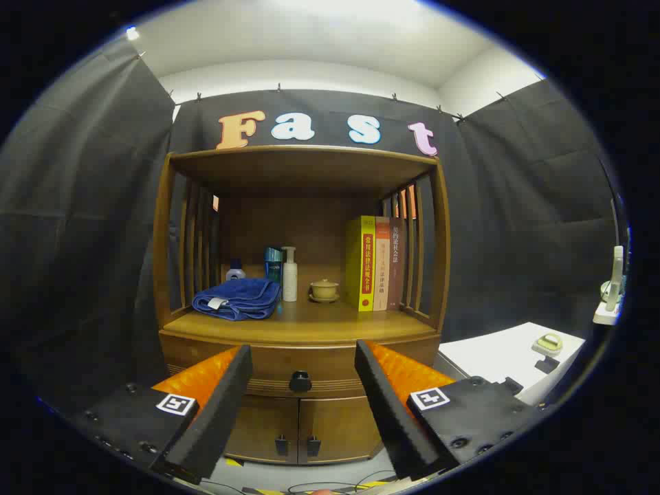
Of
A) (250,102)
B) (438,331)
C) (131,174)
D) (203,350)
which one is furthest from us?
(250,102)

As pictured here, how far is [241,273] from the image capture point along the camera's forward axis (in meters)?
0.668

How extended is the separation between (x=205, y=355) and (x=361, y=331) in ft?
1.021

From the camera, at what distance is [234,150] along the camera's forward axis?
0.391 meters

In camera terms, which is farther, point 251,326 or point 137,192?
point 137,192

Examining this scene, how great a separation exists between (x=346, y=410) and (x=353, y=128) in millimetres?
1698

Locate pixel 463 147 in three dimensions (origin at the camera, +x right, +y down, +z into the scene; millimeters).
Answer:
(1114, -932, 1427)

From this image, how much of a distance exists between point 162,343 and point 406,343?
0.484 meters

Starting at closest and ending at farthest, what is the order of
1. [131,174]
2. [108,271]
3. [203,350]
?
[203,350]
[108,271]
[131,174]

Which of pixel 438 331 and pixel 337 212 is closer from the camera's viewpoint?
pixel 438 331

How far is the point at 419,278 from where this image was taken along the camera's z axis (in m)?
0.514

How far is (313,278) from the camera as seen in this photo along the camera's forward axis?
750mm

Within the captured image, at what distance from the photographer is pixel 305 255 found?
75.7 cm

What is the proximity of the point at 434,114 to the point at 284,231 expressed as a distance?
5.913ft

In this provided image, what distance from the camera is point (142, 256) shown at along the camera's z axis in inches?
31.46

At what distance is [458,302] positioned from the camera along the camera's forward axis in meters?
1.261

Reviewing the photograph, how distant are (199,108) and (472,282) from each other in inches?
98.94

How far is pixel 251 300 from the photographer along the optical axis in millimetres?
478

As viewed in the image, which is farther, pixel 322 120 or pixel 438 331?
pixel 322 120

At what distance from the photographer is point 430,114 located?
4.764ft

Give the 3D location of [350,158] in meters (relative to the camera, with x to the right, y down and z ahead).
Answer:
(0.050, -0.220, 0.452)

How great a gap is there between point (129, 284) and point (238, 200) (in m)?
0.672

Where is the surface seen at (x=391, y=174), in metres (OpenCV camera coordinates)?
(0.161, -0.213, 0.535)
